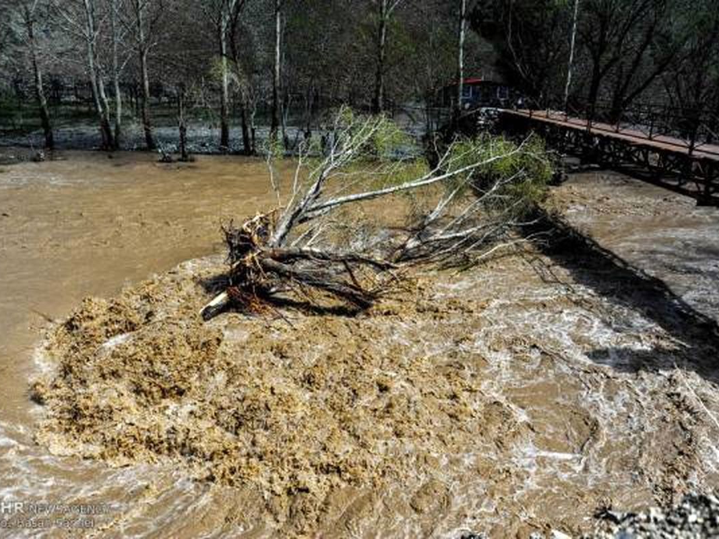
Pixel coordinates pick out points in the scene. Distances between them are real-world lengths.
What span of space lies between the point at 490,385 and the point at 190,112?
4147 centimetres

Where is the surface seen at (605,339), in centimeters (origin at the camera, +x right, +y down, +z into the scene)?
(488, 140, 1067)

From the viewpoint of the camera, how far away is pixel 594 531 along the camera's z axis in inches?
247

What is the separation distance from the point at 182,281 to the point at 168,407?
4.92 metres

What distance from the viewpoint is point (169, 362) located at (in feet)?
30.9

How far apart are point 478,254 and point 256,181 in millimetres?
12370

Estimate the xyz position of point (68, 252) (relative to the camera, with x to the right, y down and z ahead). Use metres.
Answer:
(-7.75, -0.44, 14.52)

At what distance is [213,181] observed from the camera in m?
23.6

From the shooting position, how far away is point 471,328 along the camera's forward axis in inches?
435

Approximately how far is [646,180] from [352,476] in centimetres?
1325

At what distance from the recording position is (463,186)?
17543 mm

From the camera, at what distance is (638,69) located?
37.4 meters

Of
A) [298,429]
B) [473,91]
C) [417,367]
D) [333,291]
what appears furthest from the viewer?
[473,91]

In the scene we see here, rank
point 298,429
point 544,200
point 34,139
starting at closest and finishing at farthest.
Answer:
point 298,429
point 544,200
point 34,139

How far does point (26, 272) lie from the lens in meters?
13.2

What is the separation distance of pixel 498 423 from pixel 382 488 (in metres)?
2.27

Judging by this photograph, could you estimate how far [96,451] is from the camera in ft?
24.8

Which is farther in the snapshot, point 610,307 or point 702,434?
point 610,307

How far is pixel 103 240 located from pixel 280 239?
614 centimetres

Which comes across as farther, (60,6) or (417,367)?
(60,6)

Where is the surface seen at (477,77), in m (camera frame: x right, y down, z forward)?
(9.70, -15.77, 44.35)

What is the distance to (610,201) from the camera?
21.4 metres

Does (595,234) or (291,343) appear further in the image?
(595,234)
